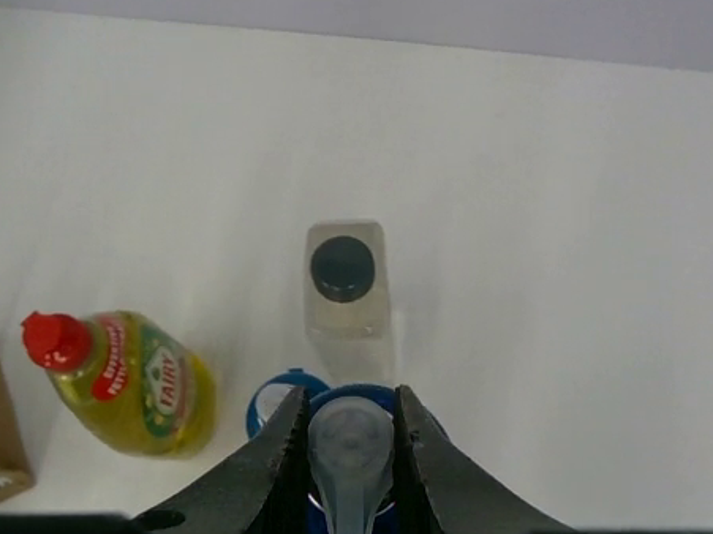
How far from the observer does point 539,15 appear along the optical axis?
0.56 metres

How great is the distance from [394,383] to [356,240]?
0.599 feet

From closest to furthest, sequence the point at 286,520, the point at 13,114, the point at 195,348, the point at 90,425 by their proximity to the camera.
the point at 286,520, the point at 90,425, the point at 195,348, the point at 13,114

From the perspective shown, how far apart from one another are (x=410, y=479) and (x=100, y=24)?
69.9 cm

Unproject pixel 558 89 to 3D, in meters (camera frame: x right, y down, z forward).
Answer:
(0.190, -0.166, 0.589)

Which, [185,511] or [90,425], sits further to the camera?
[90,425]

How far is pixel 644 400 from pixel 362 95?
368 millimetres

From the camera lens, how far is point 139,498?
46.7 cm

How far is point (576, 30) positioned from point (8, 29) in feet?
1.89

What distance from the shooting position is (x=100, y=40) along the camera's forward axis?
656mm

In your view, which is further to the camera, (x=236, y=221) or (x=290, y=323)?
(x=236, y=221)

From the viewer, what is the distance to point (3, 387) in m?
0.51

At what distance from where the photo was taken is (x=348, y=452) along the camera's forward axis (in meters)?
0.10

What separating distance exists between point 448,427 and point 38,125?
1.595 feet

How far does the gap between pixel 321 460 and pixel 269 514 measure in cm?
1.9

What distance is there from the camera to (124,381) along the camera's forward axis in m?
0.35

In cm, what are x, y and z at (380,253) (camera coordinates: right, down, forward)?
(1.4, -0.7, 35.3)

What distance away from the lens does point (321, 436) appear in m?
0.11

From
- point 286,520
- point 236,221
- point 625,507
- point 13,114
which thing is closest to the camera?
point 286,520

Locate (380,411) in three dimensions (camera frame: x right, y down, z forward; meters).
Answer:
(0.005, 0.029, 0.122)

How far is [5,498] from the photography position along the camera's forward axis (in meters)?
0.47

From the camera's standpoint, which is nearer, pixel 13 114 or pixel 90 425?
pixel 90 425

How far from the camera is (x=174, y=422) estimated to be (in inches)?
16.58
